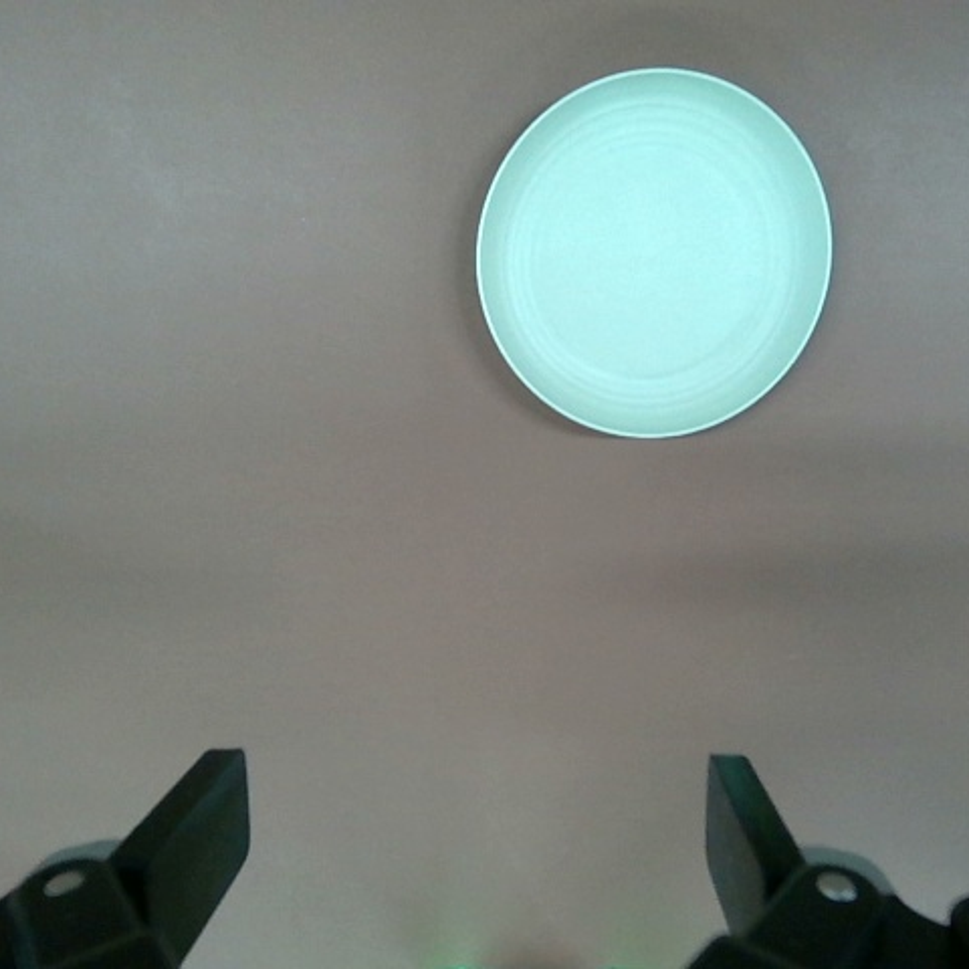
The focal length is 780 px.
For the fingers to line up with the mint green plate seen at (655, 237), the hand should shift 9.0cm right.
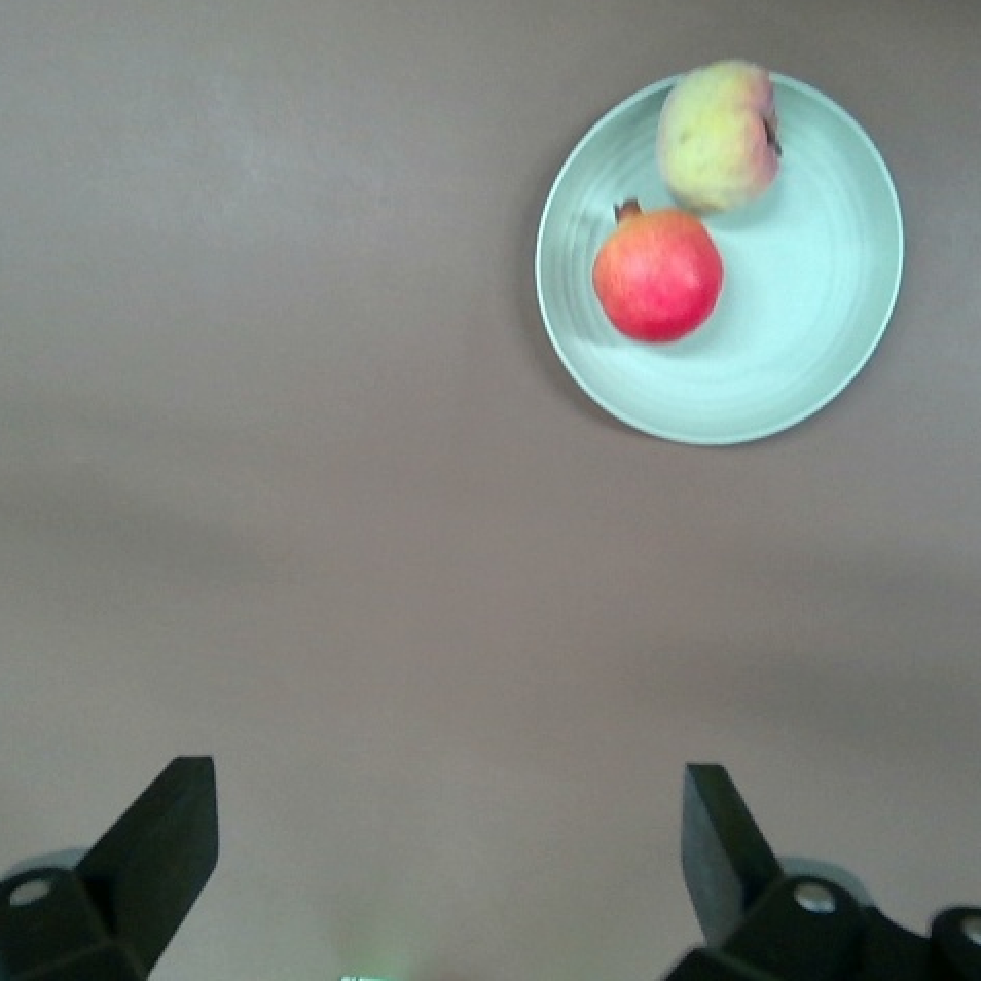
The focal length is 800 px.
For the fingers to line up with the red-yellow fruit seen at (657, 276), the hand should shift 10.1cm right.
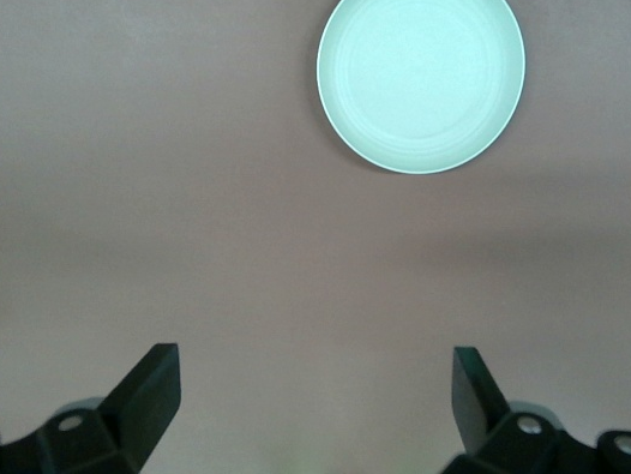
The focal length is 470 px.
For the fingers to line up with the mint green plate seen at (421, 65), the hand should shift 9.2cm right.
